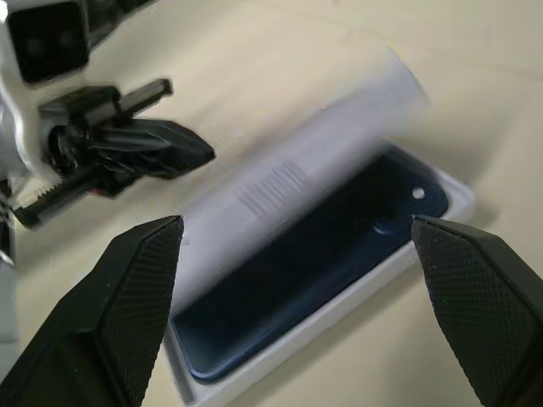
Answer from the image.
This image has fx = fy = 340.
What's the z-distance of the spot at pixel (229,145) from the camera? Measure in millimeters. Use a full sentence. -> The spot at pixel (229,145) is at a depth of 287 mm.
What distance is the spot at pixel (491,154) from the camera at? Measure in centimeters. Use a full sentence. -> Seen from the camera, the spot at pixel (491,154) lies at a depth of 18.8 cm.
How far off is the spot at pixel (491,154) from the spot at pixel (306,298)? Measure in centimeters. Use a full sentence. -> A string stretched from the spot at pixel (306,298) to the spot at pixel (491,154) would measure 13.1 cm.
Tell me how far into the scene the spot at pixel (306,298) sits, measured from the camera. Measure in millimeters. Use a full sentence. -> The distance between the lens and the spot at pixel (306,298) is 163 mm.
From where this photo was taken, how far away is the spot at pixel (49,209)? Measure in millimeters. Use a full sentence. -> The spot at pixel (49,209) appears at a camera distance of 174 mm.
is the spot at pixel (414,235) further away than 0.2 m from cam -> no
